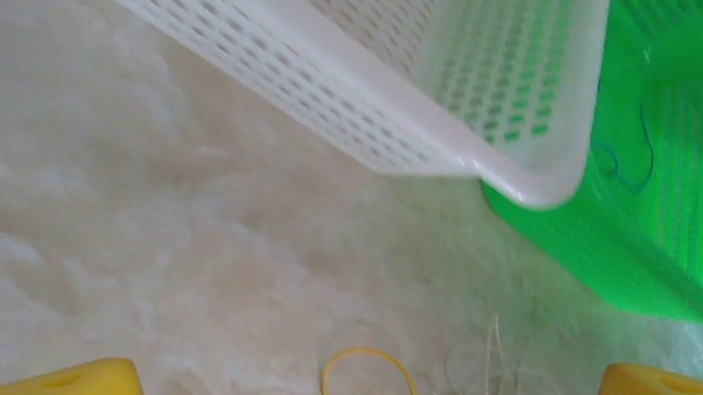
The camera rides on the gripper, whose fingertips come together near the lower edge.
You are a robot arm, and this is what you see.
In the wrist image, what vertical offset does the white basket located at (519,32) have from the end effector's pointing axis? Measure in inches. A rough figure will do. Just the number. Count down as positive.
-2
would 30 inches of forward travel leave the gripper short of the green basket located at (646,206)
Reply YES or NO.
NO.
Could you tell me how far to the left or right the green basket located at (646,206) is from the fingers? Measure in inches. A rough figure will do. Just the number. Positive means right.
10
In the direction the gripper is pointing, how far off is the white basket located at (519,32)? Measure in inches. A rough figure will do. Just the number.
8
Do we move right or left to line up with the white basket located at (519,32)?
right
